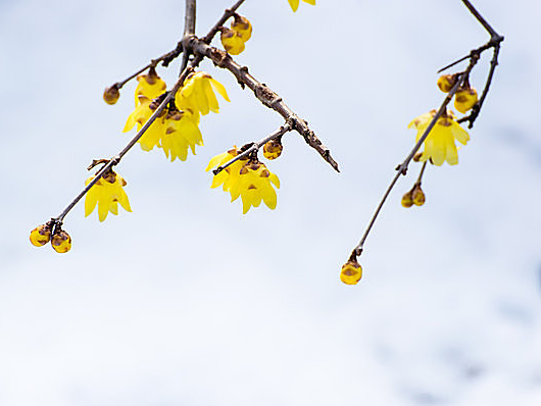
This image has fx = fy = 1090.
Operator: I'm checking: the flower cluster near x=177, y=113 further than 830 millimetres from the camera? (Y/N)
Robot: N
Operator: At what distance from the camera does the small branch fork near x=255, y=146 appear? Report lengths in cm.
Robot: Approximately 51.1 centimetres.
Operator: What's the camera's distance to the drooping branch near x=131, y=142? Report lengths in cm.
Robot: It's roughly 44.8 centimetres from the lens.
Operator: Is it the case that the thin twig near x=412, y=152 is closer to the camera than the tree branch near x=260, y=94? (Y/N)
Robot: Y
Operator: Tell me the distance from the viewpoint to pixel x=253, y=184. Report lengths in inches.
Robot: Approximately 20.8 inches.
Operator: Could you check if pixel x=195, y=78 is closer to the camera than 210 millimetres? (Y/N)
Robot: N
